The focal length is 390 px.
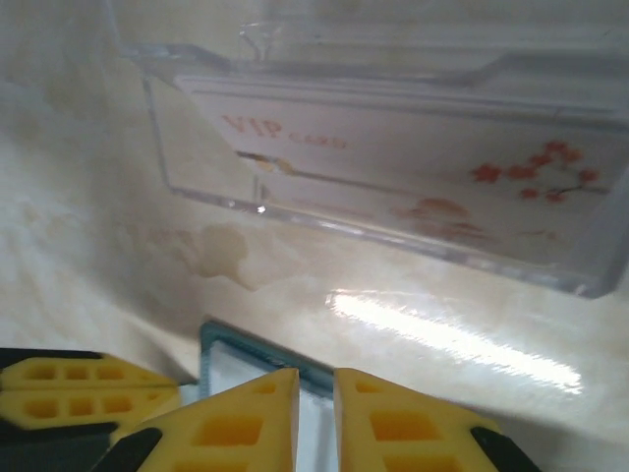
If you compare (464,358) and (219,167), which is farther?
(219,167)

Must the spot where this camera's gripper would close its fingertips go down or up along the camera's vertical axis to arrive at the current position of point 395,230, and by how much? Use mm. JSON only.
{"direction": "up", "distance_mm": 38}

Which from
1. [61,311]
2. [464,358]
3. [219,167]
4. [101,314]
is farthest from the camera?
[61,311]

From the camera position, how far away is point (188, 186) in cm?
16.5

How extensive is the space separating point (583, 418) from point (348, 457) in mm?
94

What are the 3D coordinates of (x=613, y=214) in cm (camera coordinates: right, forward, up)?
(7.6, 9.7, 0.6)

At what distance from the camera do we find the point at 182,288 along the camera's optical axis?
0.186 metres

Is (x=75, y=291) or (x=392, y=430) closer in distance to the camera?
(x=392, y=430)

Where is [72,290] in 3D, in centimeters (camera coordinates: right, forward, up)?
(-14.9, 23.6, -3.1)

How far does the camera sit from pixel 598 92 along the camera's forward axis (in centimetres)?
9.2

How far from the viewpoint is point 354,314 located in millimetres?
143

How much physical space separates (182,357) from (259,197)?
0.347 ft

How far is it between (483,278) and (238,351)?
0.107 m

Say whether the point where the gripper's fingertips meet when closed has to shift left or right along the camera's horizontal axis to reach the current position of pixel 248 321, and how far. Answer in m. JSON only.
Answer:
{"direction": "left", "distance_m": 0.030}

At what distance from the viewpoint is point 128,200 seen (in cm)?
18.7

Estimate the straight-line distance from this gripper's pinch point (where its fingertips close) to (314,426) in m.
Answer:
0.073

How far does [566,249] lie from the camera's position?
0.105 metres

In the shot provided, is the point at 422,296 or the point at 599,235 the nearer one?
the point at 599,235

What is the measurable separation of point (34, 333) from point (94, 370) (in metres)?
0.172

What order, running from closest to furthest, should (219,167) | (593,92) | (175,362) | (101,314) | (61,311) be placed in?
(593,92) < (219,167) < (175,362) < (101,314) < (61,311)

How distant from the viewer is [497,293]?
11.7cm

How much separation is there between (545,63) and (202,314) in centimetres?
16.3

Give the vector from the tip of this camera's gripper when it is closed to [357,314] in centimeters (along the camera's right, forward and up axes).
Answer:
(1.5, 4.9, 0.8)

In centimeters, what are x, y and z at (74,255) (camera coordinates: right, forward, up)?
(-14.0, 22.4, -0.9)

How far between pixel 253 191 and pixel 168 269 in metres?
0.069

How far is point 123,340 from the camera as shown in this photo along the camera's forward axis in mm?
224

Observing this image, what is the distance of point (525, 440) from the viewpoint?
12.6 cm
